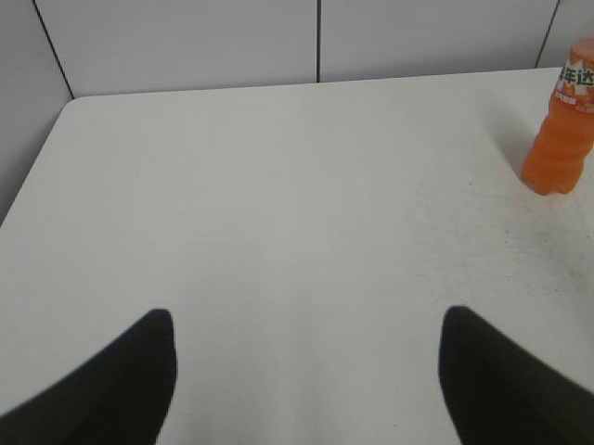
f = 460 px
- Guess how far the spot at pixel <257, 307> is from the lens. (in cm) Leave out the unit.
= 42.5
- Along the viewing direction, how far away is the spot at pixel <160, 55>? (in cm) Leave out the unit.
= 66.2
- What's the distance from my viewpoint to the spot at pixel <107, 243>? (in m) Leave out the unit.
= 0.486
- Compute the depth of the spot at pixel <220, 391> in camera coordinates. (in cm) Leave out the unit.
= 36.9
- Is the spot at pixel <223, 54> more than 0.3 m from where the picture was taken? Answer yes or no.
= Yes
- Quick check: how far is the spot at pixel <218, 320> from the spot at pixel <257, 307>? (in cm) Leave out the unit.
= 3.7
